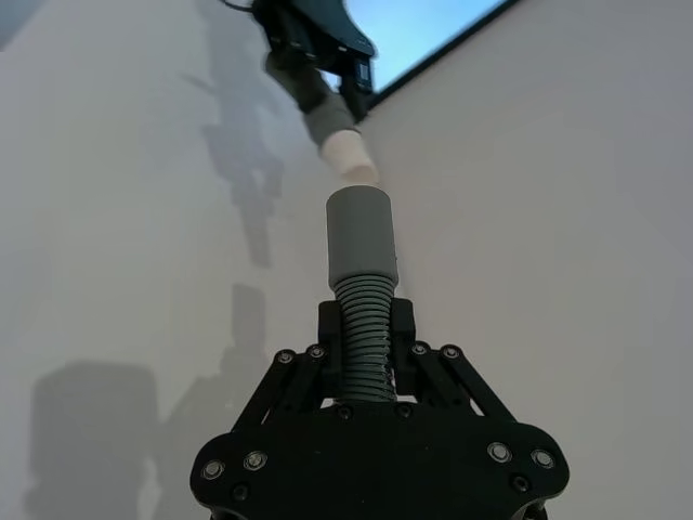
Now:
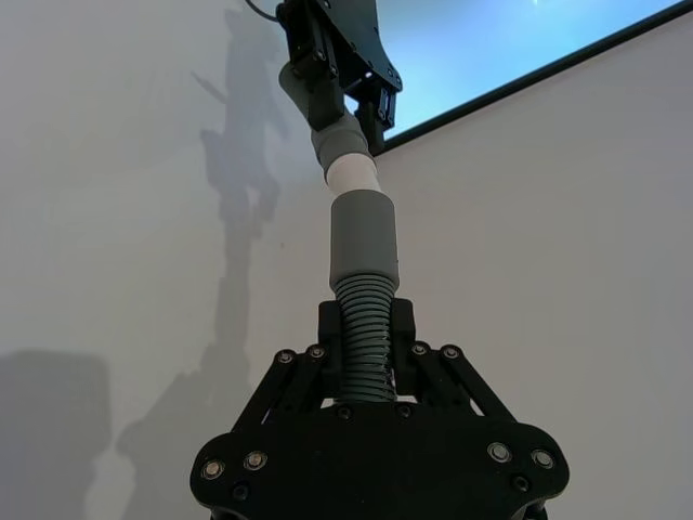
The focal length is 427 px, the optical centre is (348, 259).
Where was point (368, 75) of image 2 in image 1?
[341, 49]
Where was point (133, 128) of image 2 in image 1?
[141, 137]
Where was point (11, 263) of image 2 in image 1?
[73, 275]
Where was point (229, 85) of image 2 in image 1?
[216, 75]
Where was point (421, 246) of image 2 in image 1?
[426, 195]
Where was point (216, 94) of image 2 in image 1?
[206, 88]
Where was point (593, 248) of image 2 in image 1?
[590, 169]
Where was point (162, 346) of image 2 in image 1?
[208, 323]
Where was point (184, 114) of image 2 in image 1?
[182, 113]
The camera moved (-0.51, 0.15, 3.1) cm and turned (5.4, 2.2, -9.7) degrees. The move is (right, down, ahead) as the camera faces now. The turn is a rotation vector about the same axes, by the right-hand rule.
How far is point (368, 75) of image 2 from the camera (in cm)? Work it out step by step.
Same point in image 1: (341, 49)
Lens distortion: small
Without the rotation = (341, 49) rotated by (-5.4, -2.2, 9.7) degrees = (356, 97)
Parallax in y = 97 - 75 = 22 px
Pixels from centre = 97 - 259 = -162 px
Depth = (focal length * move down - pixels from centre * move ahead) / parallax = (427 * 0.15 - (-162) * 3.1) / 22 = (64.05 - (-502.2)) / 22 = 566.25 / 22 = 25.7 cm
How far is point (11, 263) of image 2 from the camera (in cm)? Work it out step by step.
Same point in image 1: (73, 275)
Lens distortion: small
Without the rotation = (73, 275) rotated by (-5.4, -2.2, 9.7) degrees = (46, 267)
Parallax in x = 46 - 11 = 35 px
Pixels from centre = 46 - 348 = -302 px
Depth = (focal length * move right - pixels from centre * move ahead) / parallax = (427 * (-0.51) - (-302) * 3.1) / 35 = (-217.77 - (-936.2)) / 35 = 718.43 / 35 = 20.5 cm
